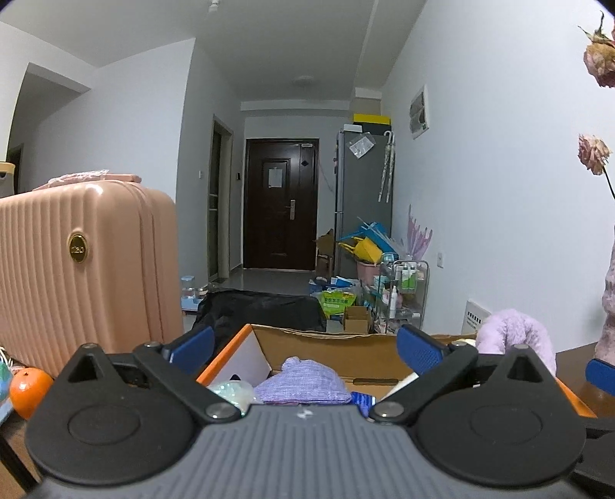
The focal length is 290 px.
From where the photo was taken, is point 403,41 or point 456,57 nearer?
point 456,57

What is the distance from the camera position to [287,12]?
1812mm

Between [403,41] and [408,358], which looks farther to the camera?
[403,41]

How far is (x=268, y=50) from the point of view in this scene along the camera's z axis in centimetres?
251.4

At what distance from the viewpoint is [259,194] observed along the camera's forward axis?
454.9 cm

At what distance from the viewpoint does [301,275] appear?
175.16 inches

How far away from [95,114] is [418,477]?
3503 millimetres

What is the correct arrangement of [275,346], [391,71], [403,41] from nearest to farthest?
[275,346] < [403,41] < [391,71]

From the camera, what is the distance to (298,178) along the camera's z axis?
4504mm

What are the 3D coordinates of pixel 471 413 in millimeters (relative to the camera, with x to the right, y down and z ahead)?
(39, 37, 51)

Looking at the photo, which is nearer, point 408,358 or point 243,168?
point 408,358

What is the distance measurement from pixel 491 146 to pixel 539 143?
33.2cm

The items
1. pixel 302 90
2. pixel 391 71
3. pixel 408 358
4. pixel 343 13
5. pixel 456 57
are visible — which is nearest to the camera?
pixel 408 358

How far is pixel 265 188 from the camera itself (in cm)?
453.5

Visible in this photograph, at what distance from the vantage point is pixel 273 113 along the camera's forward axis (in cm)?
419.2

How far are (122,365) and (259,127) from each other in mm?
4824

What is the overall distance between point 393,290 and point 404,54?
209.5 centimetres

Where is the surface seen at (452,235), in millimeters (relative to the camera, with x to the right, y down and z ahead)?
(800, -113, 1422)

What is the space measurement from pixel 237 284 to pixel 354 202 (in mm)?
1960

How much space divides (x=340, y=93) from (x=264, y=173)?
175.4cm

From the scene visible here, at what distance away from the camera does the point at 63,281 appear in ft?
0.66

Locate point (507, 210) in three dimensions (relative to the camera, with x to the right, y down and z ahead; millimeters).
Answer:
(788, -179, 918)

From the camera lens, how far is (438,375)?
0.07 m
